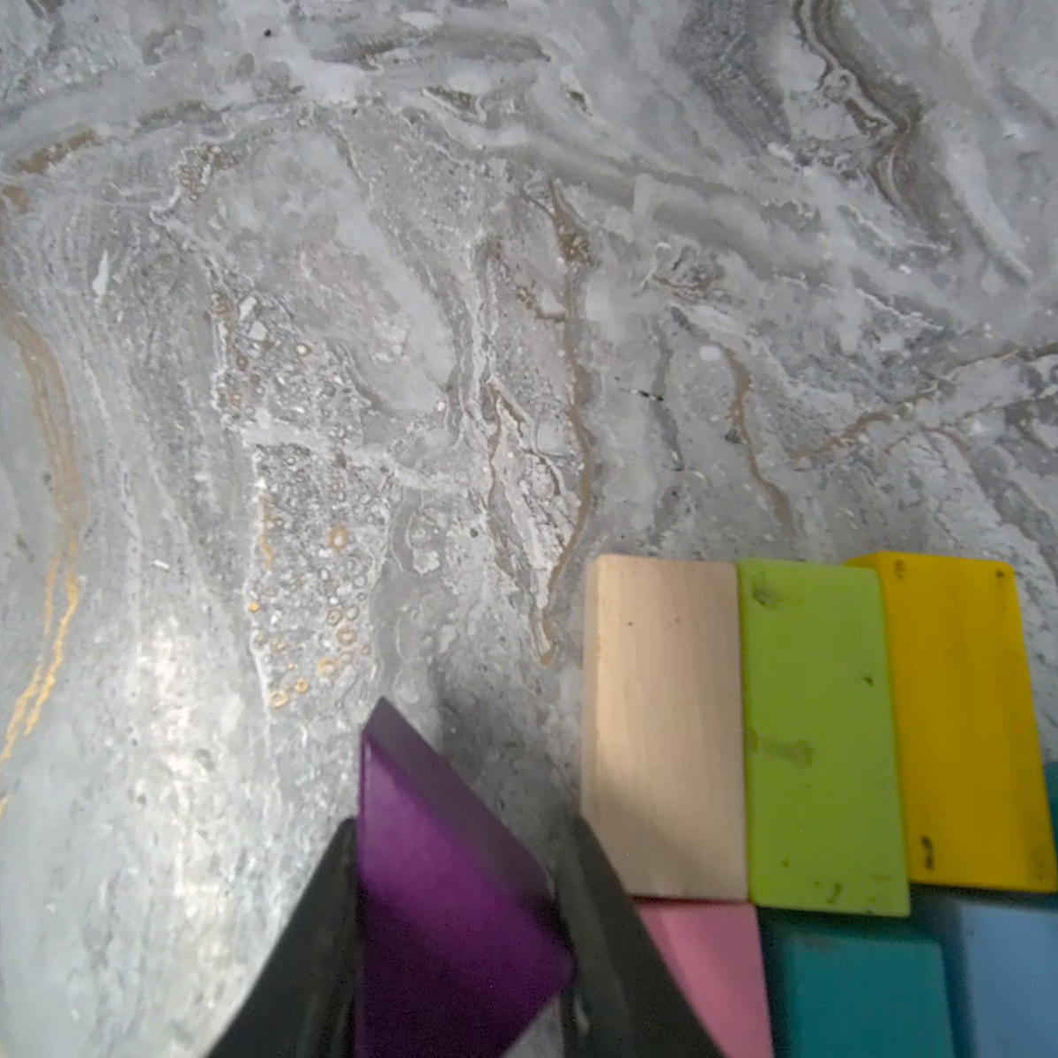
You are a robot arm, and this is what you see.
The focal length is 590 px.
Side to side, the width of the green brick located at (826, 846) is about 30 millimeters.
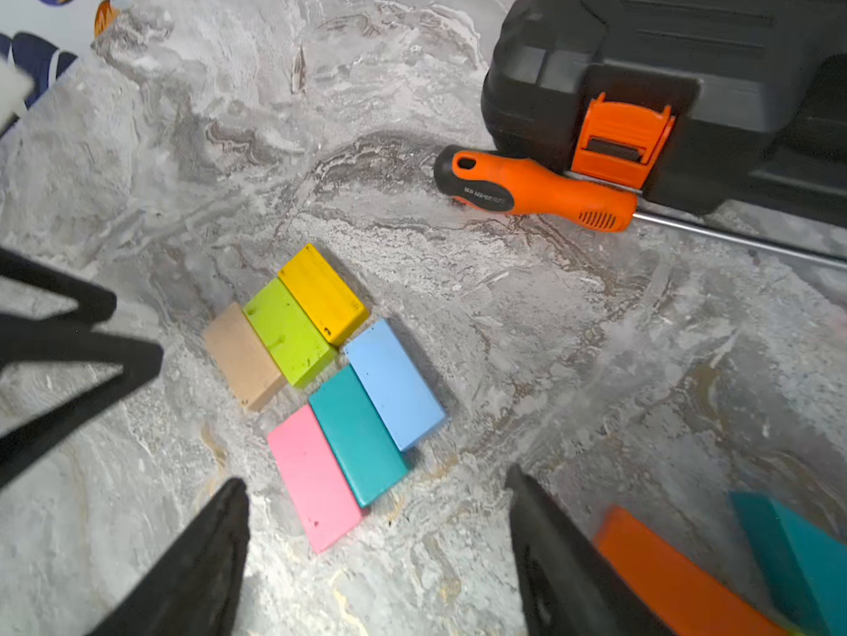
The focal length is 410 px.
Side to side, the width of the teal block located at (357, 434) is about 29 millimeters.
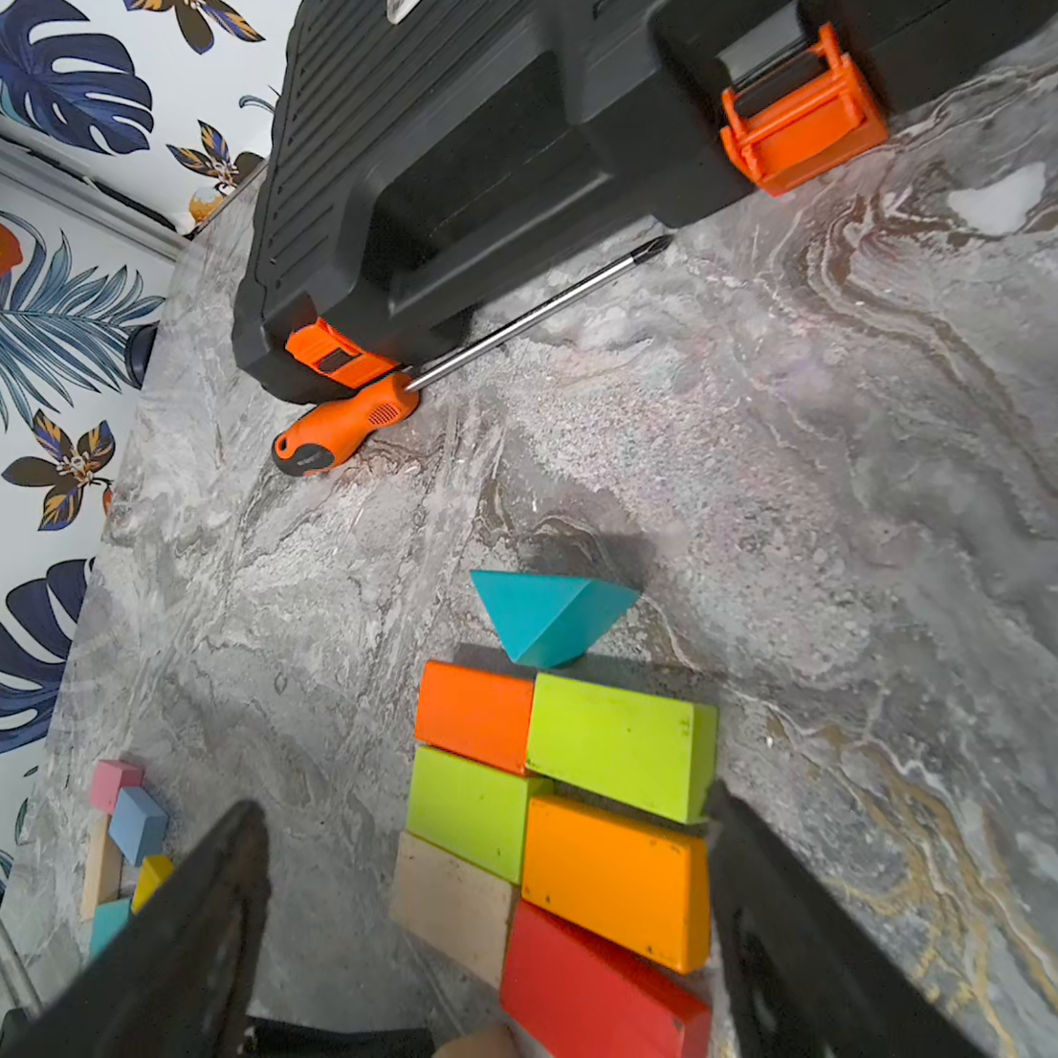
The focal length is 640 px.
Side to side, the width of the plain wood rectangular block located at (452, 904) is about 32 millimeters.
